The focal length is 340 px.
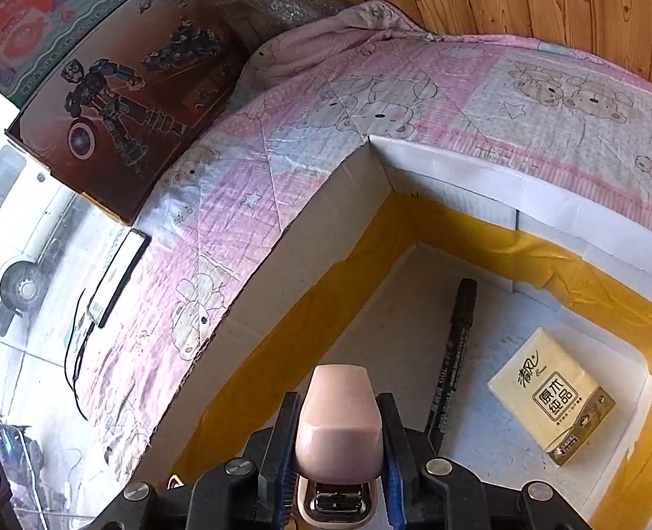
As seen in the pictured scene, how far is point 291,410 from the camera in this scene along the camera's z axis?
101mm

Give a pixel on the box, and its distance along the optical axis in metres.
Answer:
(448, 183), 0.174 metres

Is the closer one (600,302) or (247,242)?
(600,302)

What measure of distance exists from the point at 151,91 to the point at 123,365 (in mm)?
484

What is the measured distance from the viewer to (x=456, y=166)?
159mm

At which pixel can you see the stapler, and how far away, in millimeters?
[339,426], 79 millimeters

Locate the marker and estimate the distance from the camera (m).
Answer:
[451, 366], 0.207 m

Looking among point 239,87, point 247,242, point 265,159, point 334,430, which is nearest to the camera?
point 334,430

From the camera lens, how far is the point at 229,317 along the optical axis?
0.548 ft

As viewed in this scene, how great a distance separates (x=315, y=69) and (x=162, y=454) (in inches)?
21.99

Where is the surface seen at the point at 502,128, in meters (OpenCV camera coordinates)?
(0.182, -0.151, 0.305)

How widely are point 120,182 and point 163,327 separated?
1.076 ft

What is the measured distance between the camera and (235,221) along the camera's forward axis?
0.408 meters

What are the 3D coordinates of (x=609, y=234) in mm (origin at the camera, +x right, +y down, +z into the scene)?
(122, -19, 110)

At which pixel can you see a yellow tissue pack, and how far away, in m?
[553, 393], 0.157 m

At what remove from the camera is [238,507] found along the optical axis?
61 millimetres

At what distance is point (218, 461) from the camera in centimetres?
20.1

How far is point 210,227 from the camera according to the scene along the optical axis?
1.405ft

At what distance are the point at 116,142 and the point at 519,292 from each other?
64.1 cm

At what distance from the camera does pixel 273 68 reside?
53.9 cm

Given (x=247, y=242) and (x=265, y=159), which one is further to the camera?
(x=265, y=159)
